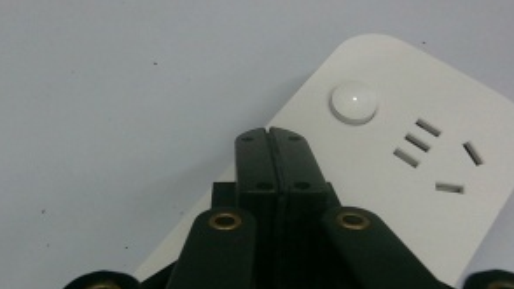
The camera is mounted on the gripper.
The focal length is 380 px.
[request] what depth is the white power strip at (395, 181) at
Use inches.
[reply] About 4.3 inches
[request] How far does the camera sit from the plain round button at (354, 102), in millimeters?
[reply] About 120 millimeters
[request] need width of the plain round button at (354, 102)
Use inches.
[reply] About 0.6 inches
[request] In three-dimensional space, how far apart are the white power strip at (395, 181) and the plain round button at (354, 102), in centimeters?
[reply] About 2.8 centimeters
